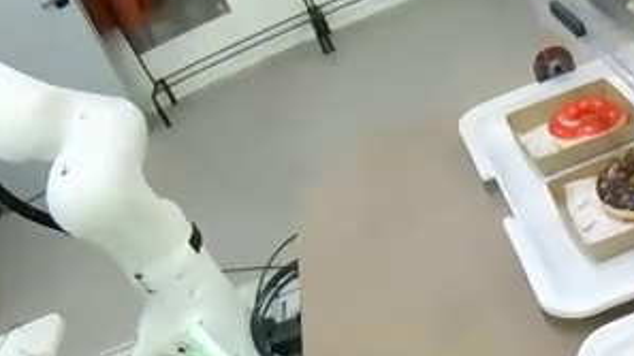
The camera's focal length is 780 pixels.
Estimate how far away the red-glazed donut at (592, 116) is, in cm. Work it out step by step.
Real span ~ 9.1 cm
Opposite edges: (548, 127), (621, 109)
Apparent span = sqrt((621 - 548)**2 + (127 - 109)**2) = 75 px
Depth = focal length * real span / apparent span = 780 * 9.1 / 75 = 94.6 cm
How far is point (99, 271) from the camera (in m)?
3.101
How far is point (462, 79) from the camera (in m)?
3.166
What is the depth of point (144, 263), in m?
0.967
